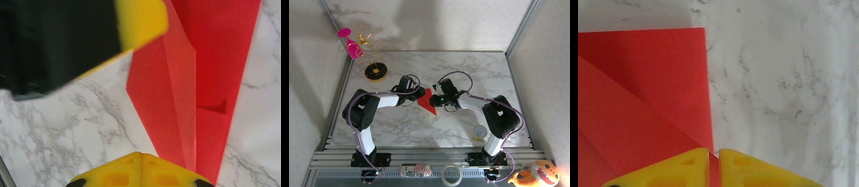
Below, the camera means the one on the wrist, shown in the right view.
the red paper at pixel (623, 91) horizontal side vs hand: left
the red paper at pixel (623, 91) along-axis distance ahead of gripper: 1.8 cm
